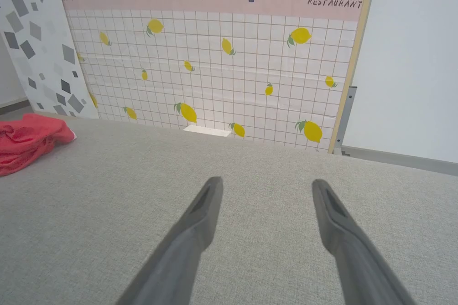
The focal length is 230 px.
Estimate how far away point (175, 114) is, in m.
1.11
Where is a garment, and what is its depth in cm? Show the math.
Location: (13, 141)
Endpoints: (16, 120), (23, 168)
Span in pixels = √((23 - 16)² + (168 - 120)²) = 49 px
True span ≈ 8.4 cm
Depth = focal length × true span / span in pixels = 230 × 8.4 / 49 = 39.4 cm
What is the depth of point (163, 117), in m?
1.15
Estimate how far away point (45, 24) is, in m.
1.03
